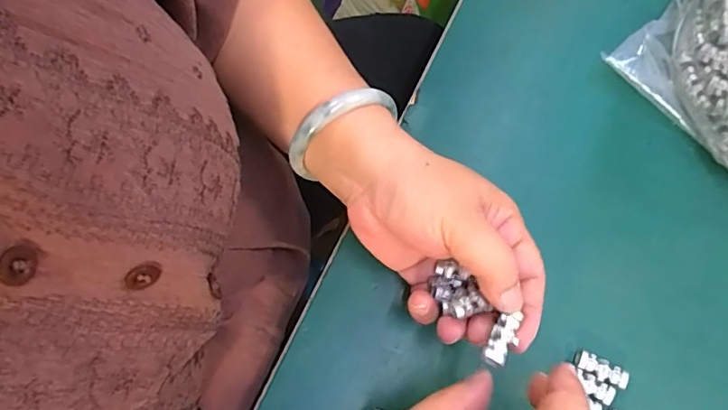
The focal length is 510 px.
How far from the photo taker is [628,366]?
299 millimetres

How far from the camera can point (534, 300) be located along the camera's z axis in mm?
255

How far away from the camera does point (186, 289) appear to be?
21.0 centimetres

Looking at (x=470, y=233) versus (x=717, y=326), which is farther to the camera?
(x=717, y=326)

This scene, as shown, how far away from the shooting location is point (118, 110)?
180 millimetres

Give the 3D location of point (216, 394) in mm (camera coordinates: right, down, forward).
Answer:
(-84, 108, 292)

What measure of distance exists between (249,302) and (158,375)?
9.3 cm

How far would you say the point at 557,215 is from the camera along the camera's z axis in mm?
325

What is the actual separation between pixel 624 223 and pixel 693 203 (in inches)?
1.91

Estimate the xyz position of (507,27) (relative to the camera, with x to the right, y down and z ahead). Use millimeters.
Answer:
(101, -125, 359)

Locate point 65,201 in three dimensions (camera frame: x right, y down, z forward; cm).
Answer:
(-9.4, -0.1, 16.1)

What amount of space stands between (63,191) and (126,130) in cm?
3.2

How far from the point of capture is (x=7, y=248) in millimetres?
157

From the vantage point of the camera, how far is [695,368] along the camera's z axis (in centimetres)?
30.2

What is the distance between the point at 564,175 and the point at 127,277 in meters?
0.264

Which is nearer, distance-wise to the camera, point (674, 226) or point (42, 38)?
point (42, 38)

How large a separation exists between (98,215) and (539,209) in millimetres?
254

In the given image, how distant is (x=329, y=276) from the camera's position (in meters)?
0.310

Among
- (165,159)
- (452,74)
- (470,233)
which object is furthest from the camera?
(452,74)

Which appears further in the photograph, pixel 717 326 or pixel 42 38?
pixel 717 326

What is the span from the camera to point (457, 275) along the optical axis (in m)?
0.276

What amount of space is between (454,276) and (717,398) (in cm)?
17.5

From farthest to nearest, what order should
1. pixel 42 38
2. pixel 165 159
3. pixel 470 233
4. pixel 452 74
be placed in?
pixel 452 74, pixel 470 233, pixel 165 159, pixel 42 38
